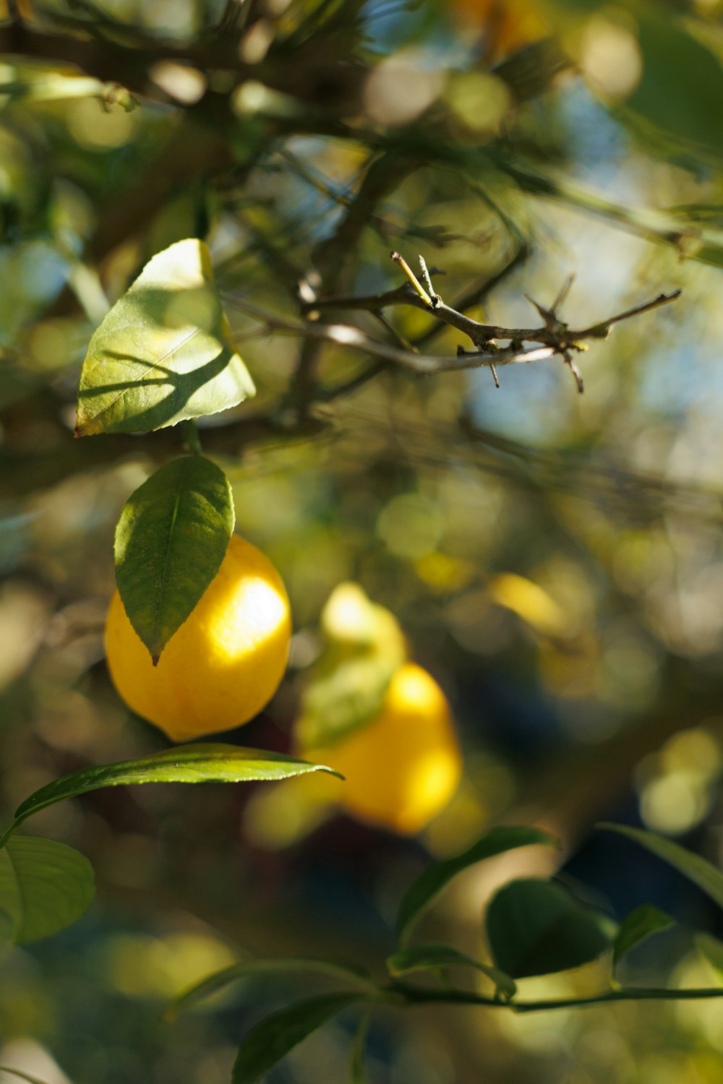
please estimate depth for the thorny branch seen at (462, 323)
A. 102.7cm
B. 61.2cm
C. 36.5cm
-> C.
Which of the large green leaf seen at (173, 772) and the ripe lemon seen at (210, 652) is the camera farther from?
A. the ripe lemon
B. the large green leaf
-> A.
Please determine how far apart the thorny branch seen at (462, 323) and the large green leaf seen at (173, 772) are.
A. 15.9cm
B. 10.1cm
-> A.
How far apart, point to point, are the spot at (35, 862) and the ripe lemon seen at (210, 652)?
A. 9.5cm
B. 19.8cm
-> A.
